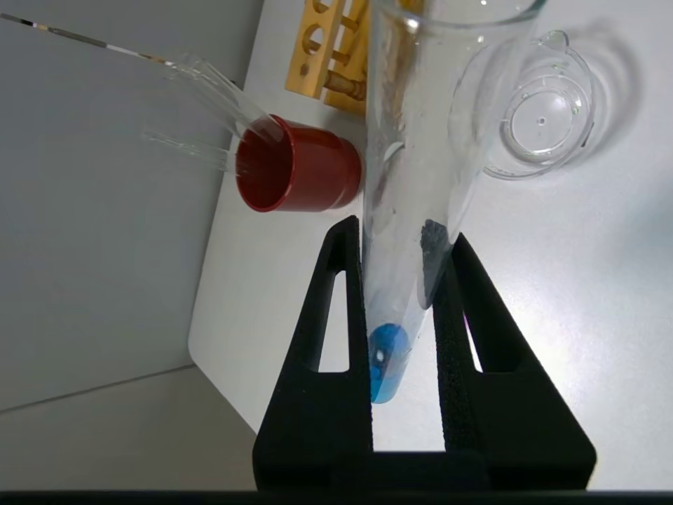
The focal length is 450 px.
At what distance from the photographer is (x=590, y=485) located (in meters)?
0.298

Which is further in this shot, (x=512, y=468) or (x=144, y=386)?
(x=144, y=386)

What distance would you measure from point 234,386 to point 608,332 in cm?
44.9

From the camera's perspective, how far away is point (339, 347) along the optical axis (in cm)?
45.6

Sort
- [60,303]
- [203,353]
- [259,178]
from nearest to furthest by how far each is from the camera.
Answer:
[259,178], [60,303], [203,353]

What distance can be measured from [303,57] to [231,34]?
0.216 meters

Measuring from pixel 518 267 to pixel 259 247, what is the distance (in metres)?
0.310

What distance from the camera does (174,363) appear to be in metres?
0.680

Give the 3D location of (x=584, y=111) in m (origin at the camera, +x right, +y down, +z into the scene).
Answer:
(0.166, -0.094, 0.293)

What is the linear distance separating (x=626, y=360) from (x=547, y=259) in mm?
81

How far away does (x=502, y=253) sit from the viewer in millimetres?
338

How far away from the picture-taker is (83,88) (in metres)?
0.442

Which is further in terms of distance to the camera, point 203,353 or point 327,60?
point 203,353

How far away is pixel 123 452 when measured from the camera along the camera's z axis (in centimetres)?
68.8

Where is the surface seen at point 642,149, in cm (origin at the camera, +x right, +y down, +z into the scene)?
(19.1, -6.4, 27.1)

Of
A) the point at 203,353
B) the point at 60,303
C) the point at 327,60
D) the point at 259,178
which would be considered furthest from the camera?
the point at 203,353

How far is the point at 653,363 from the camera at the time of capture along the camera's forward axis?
27.1cm

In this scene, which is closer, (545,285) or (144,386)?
(545,285)

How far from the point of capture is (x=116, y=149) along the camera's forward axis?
19.18 inches

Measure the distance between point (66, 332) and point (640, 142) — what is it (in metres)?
0.597

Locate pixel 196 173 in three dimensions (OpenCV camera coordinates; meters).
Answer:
(-0.172, -0.098, 0.566)

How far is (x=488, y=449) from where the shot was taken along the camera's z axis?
6.7cm

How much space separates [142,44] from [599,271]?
46.3cm
